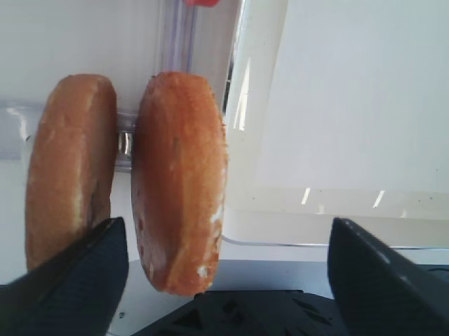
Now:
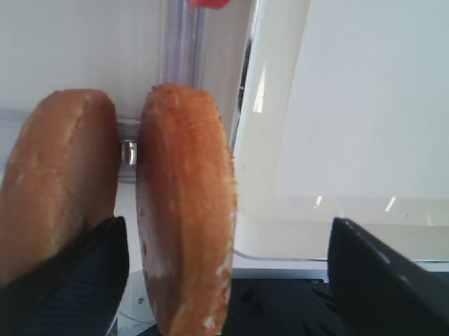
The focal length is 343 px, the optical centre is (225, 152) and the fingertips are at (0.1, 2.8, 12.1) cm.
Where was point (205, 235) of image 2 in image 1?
[201, 186]
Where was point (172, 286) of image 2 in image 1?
[172, 235]
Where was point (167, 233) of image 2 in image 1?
[168, 192]
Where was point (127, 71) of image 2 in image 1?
[126, 68]
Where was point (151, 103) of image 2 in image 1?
[152, 89]
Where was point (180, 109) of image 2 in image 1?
[180, 87]
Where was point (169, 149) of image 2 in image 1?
[170, 119]
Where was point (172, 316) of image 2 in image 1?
[171, 264]
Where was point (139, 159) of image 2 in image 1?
[134, 147]
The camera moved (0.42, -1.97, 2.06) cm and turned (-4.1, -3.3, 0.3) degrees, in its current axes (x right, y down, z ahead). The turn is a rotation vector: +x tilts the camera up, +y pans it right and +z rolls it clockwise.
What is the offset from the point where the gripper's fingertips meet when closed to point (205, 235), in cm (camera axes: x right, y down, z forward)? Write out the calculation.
Match in image 1: (201, 186)
Lens distortion: small
Corrected for the turn = (201, 186) rotated by (4.1, 3.3, -0.3) degrees = (221, 161)
Parallax in y = 161 - 235 = -74 px
Pixels from centre = 161 - 152 = 9 px
Depth = (focal length * move down - pixels from centre * move ahead) / parallax = (343 * (-1.97) - 9 * 2.06) / (-74) = (-675.71 - 18.54) / (-74) = -694.25 / (-74) = 9.4 cm
Right of the camera = (x - centre x) * depth / focal length = (205 - 225) * 9.4 / 343 = -0.5 cm
Down from the camera = (y - centre y) * depth / focal length = (235 - 152) * 9.4 / 343 = 2.3 cm
From the fingertips = (right, down, depth) - fingertips = (-0.5, 2.3, 9.4) - (0.1, 2.8, 12.1) = (-0.6, -0.5, -2.7) cm
Would closing now pinch that exact spot? maybe
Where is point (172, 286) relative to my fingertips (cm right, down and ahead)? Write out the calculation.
Match in image 1: (172, 235)
Lens distortion: small
Corrected for the turn = (172, 235) rotated by (4.1, 3.3, -0.3) degrees = (193, 209)
Parallax in y = 209 - 286 = -77 px
Pixels from centre = 209 - 152 = 57 px
Depth = (focal length * move down - pixels from centre * move ahead) / parallax = (343 * (-1.97) - 57 * 2.06) / (-77) = (-675.71 - 117.42) / (-77) = -793.13 / (-77) = 10.3 cm
Right of the camera = (x - centre x) * depth / focal length = (172 - 225) * 10.3 / 343 = -1.6 cm
Down from the camera = (y - centre y) * depth / focal length = (286 - 152) * 10.3 / 343 = 4.0 cm
From the fingertips = (right, down, depth) - fingertips = (-1.6, 4.0, 10.3) - (0.1, 2.8, 12.1) = (-1.7, 1.2, -1.8) cm
Would closing now pinch that exact spot? yes
